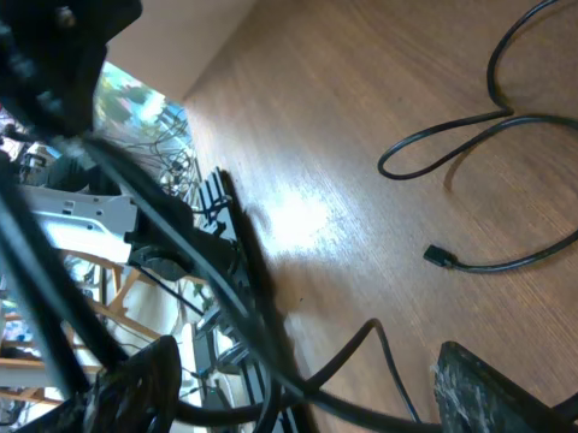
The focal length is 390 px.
Checking: how far is the spot at pixel (152, 408) from my camera right now in meters?
approx. 0.081 meters
What depth does the camera see the spot at pixel (567, 119) at in meters?
approx. 0.321 meters
Measure the straight-line distance from the spot at pixel (553, 384) to the spot at pixel (106, 124). Use meters.
approx. 2.755 meters
Need the closer of the spot at pixel (161, 72) and the spot at pixel (553, 384) to the camera.
the spot at pixel (553, 384)
For this image, determine the depth of the spot at pixel (46, 34). Use meters.
approx. 0.134 meters
Estimate the camera's range to the spot at pixel (106, 124). Use meters.
approx. 2.561 meters
depth from camera for the spot at pixel (246, 256)
Use meters.
approx. 0.533 meters
Calculate the distance from the spot at pixel (161, 72) to the spot at pixel (246, 256). Use meters.
approx. 0.582 meters
